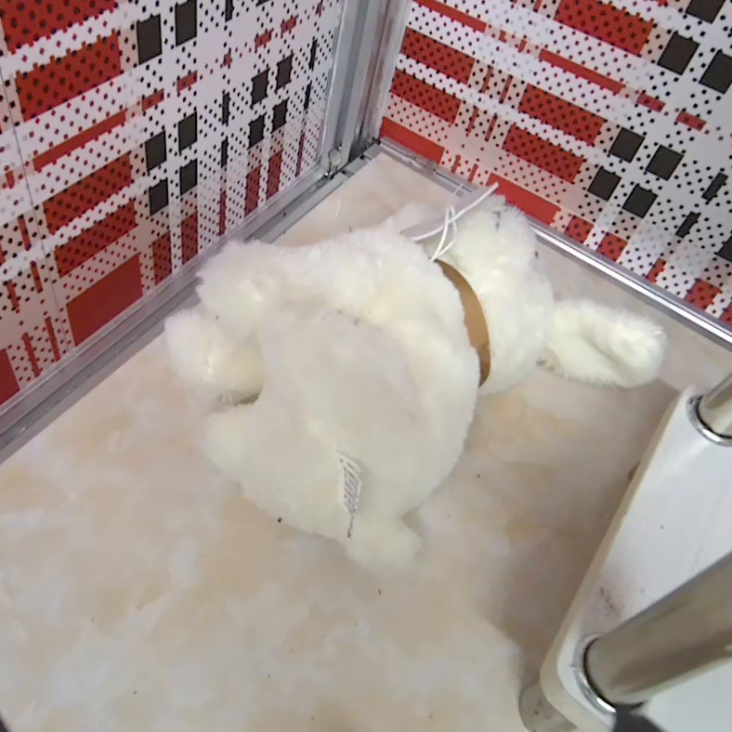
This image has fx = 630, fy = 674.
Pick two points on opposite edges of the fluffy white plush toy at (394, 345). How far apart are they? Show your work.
Actual size ≈ 21.1 cm
Opposite edges: (225, 474), (535, 239)
Size in the image = √((535 - 225)² + (474 - 239)²) = 389 px
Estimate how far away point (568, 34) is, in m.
0.467
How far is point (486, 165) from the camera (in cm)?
56.5
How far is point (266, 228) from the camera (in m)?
0.542
